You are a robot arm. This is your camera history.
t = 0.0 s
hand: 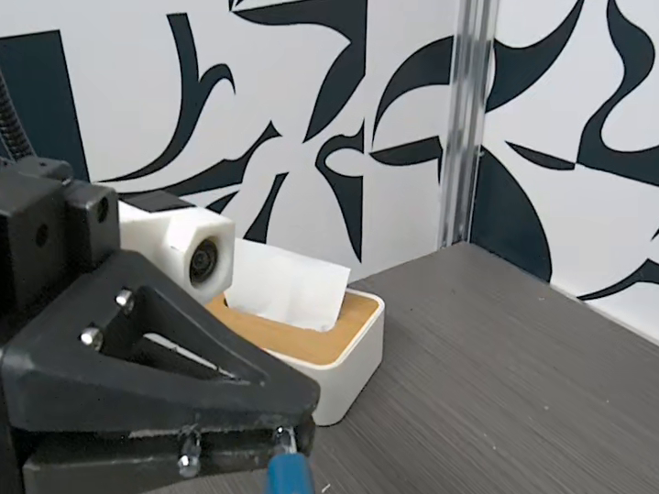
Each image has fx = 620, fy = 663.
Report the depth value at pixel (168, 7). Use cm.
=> 59.5 cm
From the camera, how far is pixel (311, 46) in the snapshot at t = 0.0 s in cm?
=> 69.5 cm
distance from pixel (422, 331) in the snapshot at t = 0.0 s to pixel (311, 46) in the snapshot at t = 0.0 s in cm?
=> 31.0 cm
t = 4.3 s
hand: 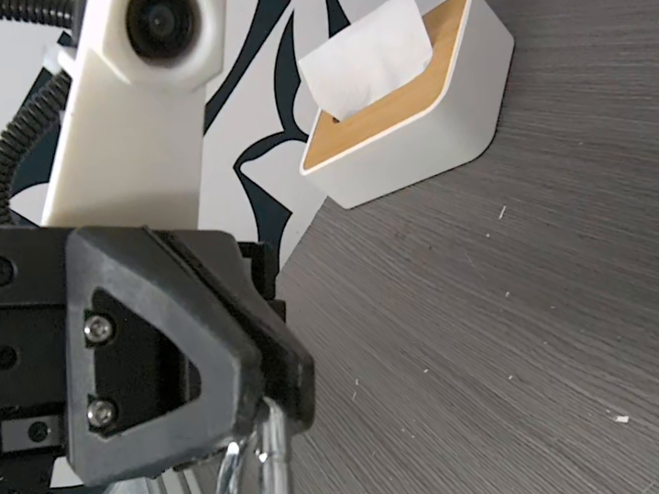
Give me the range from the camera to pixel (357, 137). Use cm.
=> 54.7 cm
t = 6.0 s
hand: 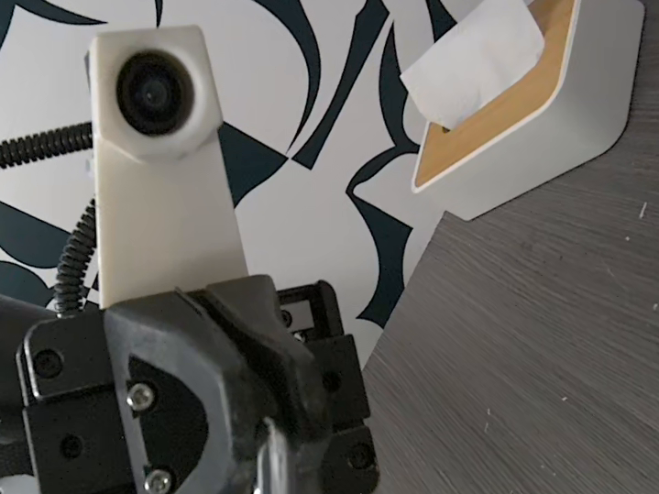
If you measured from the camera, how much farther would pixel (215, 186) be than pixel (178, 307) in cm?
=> 3.0 cm
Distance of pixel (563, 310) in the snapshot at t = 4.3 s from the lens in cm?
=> 37.6 cm
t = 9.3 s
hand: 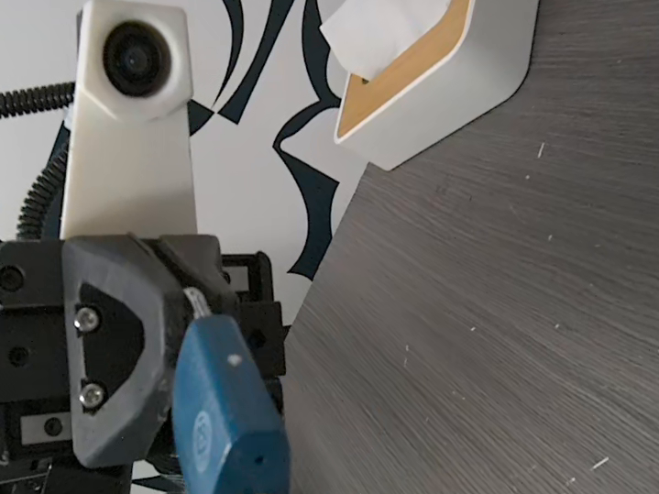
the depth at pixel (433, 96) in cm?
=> 50.1 cm
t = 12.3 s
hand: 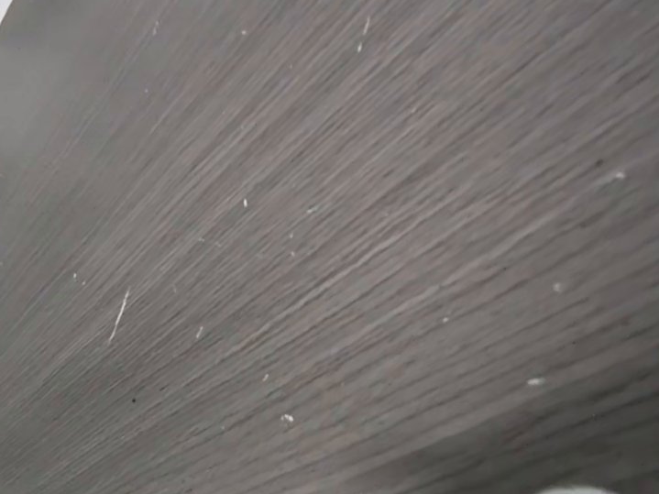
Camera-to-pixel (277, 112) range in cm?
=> 20.1 cm
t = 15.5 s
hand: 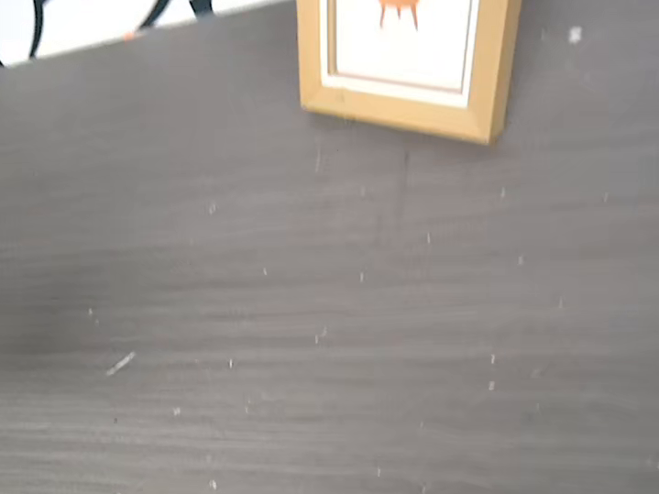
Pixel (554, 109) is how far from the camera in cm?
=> 40.3 cm
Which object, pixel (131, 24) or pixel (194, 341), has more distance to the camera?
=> pixel (131, 24)
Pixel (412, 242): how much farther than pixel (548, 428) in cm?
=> 8.5 cm
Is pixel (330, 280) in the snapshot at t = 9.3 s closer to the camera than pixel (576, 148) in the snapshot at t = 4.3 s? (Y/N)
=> N
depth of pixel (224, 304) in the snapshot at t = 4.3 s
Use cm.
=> 14.3 cm
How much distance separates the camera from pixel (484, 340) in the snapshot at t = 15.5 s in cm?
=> 32.9 cm
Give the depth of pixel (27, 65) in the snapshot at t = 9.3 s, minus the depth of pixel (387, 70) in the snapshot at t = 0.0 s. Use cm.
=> -16.7 cm
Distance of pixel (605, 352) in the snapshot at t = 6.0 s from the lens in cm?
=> 38.1 cm
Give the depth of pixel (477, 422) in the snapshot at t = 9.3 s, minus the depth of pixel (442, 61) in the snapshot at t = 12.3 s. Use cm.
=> 22.3 cm
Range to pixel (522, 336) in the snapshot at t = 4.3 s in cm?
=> 38.7 cm
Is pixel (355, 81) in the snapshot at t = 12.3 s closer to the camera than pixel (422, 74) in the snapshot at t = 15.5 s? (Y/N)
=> Y
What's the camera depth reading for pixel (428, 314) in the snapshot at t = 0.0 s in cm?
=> 68.0 cm
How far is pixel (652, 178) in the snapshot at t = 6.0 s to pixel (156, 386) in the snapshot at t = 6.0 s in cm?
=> 36.4 cm
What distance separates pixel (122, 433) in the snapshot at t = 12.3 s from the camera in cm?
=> 22.1 cm
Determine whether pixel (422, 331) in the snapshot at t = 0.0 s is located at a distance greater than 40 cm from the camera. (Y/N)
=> Y
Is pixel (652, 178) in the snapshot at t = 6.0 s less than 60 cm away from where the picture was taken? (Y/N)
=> Y
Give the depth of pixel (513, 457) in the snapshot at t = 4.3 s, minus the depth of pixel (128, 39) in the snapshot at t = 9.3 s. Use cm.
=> 14.5 cm
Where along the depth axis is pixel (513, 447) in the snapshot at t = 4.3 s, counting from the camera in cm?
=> 34.9 cm
